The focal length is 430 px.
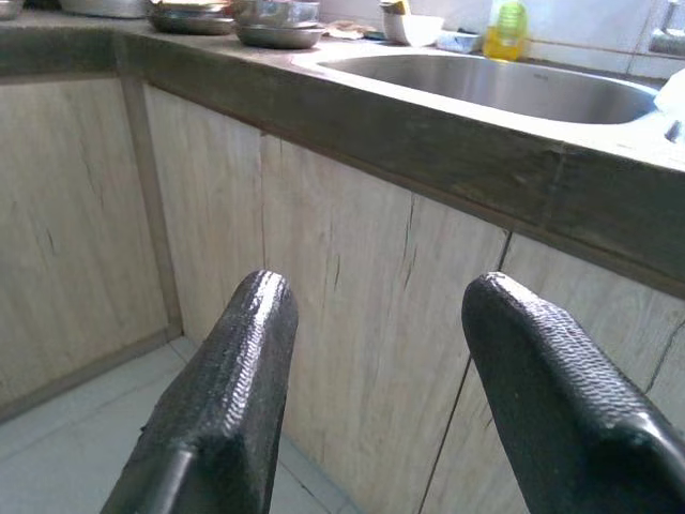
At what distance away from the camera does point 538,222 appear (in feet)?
1.17

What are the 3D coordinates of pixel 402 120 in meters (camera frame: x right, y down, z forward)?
(0.058, -0.125, 0.416)

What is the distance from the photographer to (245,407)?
0.06m

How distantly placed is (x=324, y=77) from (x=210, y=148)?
1.101 feet

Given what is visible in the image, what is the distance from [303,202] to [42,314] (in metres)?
0.71

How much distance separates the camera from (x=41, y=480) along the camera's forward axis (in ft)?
2.84

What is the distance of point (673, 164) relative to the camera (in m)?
0.29

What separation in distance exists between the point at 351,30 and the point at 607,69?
1.810 ft

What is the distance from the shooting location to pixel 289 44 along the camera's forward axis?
2.263 ft

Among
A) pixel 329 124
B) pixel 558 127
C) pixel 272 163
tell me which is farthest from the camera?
pixel 272 163

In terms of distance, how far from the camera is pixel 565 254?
1.178 ft

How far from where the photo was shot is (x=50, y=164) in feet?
2.72

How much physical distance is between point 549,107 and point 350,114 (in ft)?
1.62

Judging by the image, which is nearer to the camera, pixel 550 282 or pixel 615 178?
pixel 615 178

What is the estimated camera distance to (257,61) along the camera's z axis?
55.1 cm

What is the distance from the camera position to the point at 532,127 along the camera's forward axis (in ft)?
1.15

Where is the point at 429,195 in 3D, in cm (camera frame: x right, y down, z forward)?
(8.8, -5.6, 43.4)

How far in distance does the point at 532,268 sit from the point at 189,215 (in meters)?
0.72

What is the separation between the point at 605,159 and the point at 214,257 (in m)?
0.74

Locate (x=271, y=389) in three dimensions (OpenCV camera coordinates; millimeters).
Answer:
(-12, 24, 74)

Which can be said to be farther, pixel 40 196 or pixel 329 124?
pixel 40 196

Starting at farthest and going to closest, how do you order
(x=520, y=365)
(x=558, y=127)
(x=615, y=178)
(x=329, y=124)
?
(x=329, y=124)
(x=558, y=127)
(x=615, y=178)
(x=520, y=365)

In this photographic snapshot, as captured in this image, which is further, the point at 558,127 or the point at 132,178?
the point at 132,178
